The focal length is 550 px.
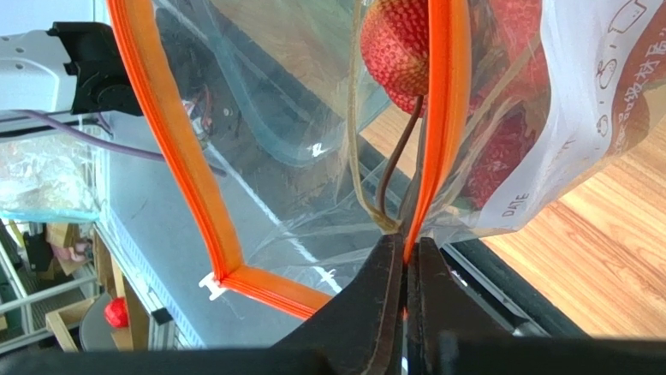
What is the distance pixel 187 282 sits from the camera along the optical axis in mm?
873

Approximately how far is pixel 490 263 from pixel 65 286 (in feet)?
14.178

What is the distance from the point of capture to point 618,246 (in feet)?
1.046

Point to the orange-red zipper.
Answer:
(152,110)

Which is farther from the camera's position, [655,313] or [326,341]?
[655,313]

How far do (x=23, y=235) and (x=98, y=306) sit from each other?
3.065m

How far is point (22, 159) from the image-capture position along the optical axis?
0.962 metres

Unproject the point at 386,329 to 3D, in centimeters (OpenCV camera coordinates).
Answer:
(0.9, 2.2, 8.6)

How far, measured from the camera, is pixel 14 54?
516 millimetres

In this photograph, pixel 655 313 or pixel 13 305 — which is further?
pixel 13 305

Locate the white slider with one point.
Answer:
(210, 285)

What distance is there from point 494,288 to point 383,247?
30.7 cm

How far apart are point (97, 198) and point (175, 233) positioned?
328mm

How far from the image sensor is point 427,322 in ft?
0.284

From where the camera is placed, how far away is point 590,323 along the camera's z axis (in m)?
0.348

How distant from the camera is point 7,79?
510 millimetres

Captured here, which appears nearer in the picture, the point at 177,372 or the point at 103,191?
the point at 177,372

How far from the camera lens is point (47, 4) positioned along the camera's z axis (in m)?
0.835

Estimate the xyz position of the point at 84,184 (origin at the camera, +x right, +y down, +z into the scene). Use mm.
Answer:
(-455, -6, 1088)
